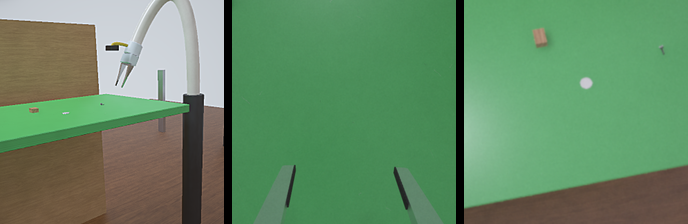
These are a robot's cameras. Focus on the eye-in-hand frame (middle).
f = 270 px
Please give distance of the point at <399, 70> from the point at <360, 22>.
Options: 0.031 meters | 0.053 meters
0.053 meters

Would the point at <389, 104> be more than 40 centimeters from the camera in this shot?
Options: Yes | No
No

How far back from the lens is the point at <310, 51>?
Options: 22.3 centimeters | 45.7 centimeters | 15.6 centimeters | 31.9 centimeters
22.3 centimeters

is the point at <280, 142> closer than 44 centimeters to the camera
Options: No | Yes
Yes

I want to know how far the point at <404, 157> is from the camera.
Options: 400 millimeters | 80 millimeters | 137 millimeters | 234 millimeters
234 millimeters

